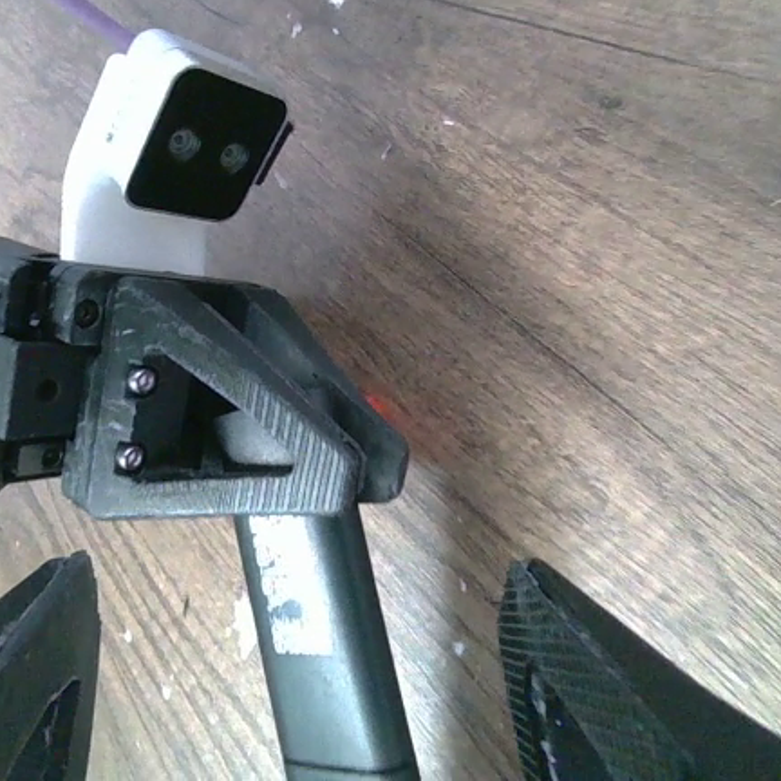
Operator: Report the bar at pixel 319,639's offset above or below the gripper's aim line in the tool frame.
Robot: down by 63 millimetres
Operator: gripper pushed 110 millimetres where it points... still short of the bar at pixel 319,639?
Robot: no
